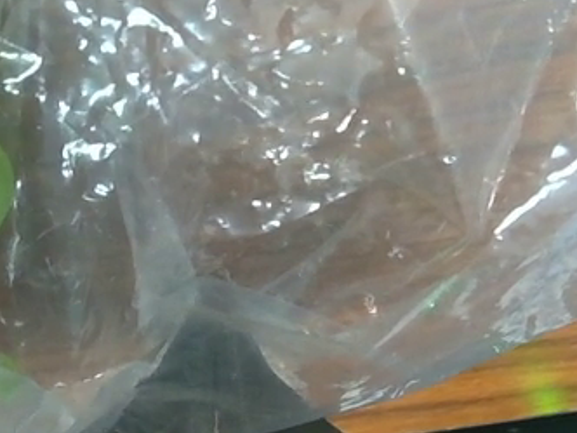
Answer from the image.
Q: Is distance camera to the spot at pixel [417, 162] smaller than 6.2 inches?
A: Yes.
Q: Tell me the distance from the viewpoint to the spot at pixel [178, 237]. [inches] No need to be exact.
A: Roughly 5 inches.
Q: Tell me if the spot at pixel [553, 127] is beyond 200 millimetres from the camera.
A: No.
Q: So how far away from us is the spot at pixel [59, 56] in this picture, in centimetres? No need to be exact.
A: Roughly 10 centimetres.
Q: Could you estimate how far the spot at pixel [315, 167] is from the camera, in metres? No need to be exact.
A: Roughly 0.12 metres.
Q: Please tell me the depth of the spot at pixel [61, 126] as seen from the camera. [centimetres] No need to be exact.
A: Roughly 11 centimetres.
